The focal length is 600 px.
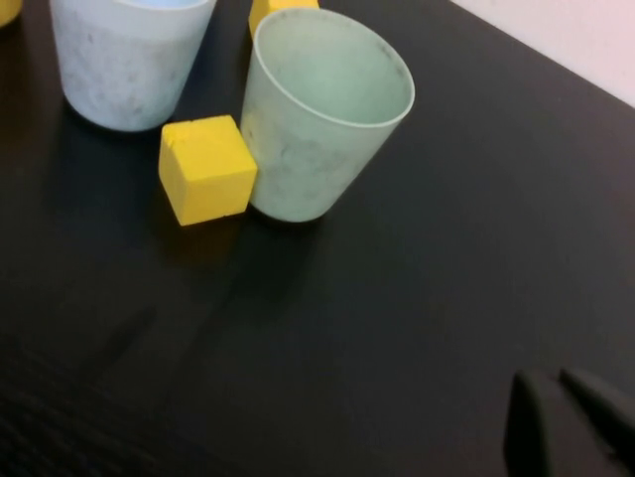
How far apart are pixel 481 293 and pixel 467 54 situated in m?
0.27

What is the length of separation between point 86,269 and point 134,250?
24 mm

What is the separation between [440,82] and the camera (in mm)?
481

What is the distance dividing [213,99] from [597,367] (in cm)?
28.1

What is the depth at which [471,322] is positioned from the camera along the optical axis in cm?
34.1

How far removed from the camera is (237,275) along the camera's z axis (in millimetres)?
302

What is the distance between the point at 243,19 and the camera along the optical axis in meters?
0.44

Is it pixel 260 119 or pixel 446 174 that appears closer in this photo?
pixel 260 119

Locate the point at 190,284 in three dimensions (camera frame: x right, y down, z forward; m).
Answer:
(-0.057, 0.019, 0.289)

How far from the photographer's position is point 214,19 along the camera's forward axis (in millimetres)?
430

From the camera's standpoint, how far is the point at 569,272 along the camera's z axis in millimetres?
396

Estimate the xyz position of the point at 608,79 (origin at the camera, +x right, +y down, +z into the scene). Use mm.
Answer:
(301, -167, 608)

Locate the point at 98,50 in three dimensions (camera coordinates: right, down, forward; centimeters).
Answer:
(-10.0, -9.3, 28.7)

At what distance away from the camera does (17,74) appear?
0.33 m

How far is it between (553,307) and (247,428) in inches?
8.38

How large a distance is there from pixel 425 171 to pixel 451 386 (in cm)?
15.3

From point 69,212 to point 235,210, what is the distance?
82mm

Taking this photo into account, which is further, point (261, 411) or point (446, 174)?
point (446, 174)

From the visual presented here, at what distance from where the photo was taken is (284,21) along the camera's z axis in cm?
29.3

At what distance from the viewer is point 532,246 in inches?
15.63

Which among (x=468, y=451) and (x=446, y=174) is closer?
(x=468, y=451)
